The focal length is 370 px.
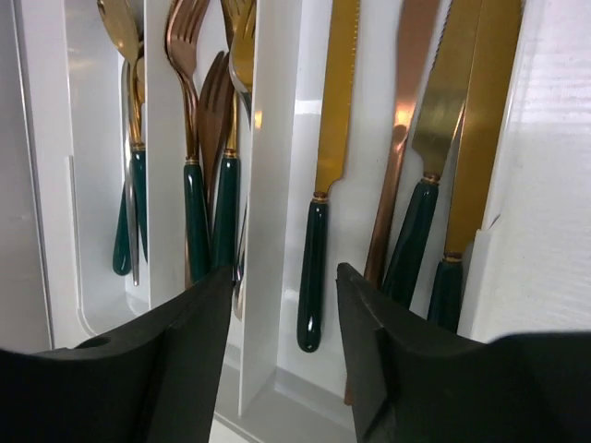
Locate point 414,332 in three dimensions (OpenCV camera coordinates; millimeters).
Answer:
(25, 23, 77)

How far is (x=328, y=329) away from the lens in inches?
7.67

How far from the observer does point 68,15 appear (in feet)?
0.76

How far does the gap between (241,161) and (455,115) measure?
115 millimetres

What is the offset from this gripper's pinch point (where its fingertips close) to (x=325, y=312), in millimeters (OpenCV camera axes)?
(20, 28, 45)

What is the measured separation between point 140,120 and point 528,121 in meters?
0.22

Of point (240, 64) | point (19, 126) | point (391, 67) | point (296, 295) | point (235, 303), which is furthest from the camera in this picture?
point (19, 126)

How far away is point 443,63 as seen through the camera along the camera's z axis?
0.469ft

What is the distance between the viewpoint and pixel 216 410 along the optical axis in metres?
0.21

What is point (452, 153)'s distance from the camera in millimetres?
148

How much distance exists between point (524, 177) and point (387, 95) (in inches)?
2.54

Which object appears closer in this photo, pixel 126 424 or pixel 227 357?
pixel 126 424

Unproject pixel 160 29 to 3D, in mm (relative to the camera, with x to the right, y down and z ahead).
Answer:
(-77, -109, 202)

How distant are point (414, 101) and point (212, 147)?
0.12 meters

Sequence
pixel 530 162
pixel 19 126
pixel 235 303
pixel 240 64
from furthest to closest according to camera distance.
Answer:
pixel 19 126 > pixel 235 303 > pixel 240 64 > pixel 530 162

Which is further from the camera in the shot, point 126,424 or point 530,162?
point 530,162

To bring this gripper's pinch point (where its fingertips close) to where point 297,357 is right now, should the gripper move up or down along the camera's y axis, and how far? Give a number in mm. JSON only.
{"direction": "down", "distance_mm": 58}

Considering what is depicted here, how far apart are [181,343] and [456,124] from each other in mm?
127

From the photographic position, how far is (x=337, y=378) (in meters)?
0.20

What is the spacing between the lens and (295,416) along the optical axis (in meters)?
0.21

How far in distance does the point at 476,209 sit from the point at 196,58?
17.6 cm

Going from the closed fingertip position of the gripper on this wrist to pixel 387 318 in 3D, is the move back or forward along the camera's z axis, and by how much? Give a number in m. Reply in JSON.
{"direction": "back", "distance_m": 0.062}

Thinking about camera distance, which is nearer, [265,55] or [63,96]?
[265,55]

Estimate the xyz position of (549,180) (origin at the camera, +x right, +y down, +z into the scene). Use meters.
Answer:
(0.094, -0.016, 0.134)

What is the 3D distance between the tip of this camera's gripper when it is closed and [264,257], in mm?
47

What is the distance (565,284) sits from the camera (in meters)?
0.14

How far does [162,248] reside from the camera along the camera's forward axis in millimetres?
235
